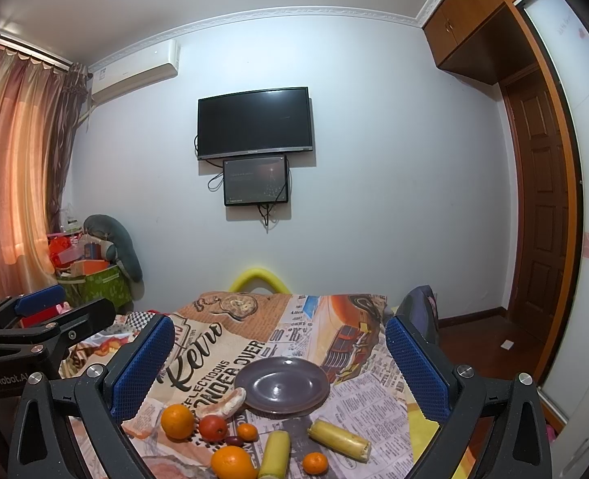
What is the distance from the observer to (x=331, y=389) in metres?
0.446

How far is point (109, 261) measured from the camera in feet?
4.672

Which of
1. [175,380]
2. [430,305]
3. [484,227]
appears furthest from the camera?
[484,227]

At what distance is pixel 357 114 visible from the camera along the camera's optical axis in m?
1.482

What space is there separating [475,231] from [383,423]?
5.832ft

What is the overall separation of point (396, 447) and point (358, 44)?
2132mm

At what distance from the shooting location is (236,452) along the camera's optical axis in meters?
0.231

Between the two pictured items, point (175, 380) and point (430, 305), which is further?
point (430, 305)

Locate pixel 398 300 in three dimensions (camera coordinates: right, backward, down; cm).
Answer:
(73.6, -163.0, 42.6)

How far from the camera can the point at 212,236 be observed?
1.593 meters

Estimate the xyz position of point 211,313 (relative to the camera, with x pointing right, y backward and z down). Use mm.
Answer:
(-264, -744, 234)

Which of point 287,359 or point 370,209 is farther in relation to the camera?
point 370,209

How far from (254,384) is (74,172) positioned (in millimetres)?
2340

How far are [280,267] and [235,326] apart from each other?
915 millimetres

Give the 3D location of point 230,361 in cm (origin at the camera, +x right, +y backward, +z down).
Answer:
(-15.7, -55.6, 30.1)

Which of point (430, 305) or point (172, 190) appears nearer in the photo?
point (430, 305)

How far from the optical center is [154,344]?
0.088m

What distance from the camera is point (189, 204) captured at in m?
1.568

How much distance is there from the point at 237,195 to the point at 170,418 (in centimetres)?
132.6

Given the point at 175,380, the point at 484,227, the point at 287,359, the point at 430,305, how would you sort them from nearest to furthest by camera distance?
the point at 175,380, the point at 287,359, the point at 430,305, the point at 484,227

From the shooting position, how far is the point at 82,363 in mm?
462

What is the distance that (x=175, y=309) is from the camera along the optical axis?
1.659 meters

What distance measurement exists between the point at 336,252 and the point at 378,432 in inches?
51.44
